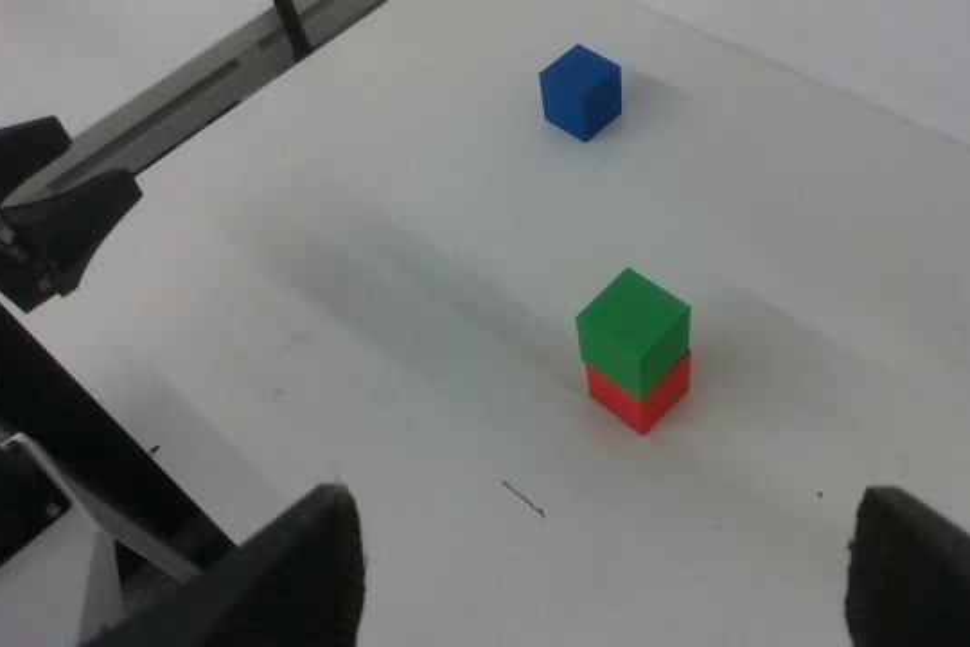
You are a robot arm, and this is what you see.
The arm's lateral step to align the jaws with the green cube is 0.034 m to the right.
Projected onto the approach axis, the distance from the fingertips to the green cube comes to 0.347 m.
